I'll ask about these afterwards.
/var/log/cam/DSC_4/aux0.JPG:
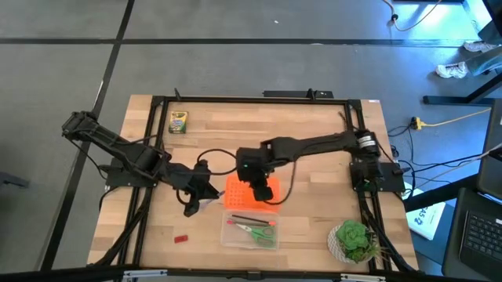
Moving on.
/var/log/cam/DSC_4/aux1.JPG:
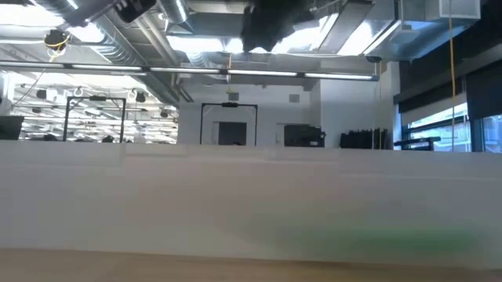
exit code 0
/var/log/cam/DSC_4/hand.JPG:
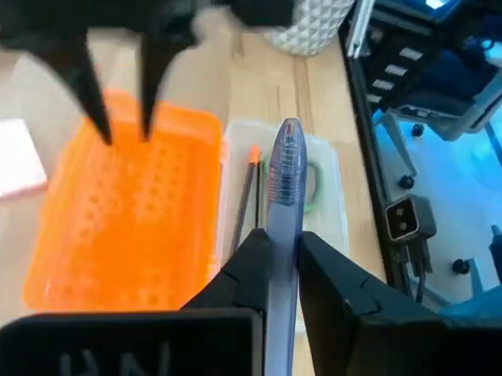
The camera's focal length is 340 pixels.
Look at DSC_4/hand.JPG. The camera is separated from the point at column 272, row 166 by 99 millimeters.
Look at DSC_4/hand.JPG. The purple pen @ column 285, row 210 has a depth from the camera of 98 millimeters.
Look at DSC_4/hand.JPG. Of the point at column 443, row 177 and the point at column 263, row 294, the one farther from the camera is the point at column 443, row 177.
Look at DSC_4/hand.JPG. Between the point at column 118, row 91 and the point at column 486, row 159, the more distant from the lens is the point at column 486, row 159.
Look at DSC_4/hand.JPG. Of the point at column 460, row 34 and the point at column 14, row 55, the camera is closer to the point at column 14, row 55.
